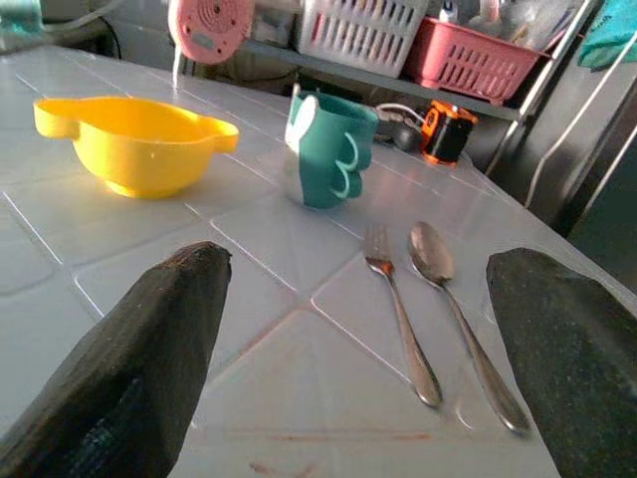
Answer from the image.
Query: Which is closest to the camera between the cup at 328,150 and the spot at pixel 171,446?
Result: The spot at pixel 171,446
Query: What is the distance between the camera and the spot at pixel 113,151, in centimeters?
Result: 27.4 cm
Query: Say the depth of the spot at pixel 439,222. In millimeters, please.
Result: 442 mm
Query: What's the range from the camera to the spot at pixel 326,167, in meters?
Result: 0.347 m
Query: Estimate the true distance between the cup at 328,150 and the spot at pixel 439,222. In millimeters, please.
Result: 171 mm
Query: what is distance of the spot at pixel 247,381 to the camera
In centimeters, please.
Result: 19.5 cm
